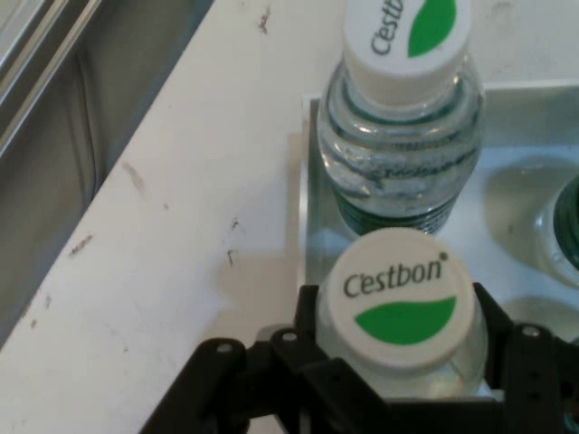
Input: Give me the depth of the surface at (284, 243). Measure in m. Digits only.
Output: 0.319
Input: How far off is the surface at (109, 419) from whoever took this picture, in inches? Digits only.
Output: 12.5
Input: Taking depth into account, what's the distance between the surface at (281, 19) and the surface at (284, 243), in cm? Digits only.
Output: 14.5
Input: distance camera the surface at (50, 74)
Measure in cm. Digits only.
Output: 43.8
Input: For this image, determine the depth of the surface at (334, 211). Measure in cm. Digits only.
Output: 30.9
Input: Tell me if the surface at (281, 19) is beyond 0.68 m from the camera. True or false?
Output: False
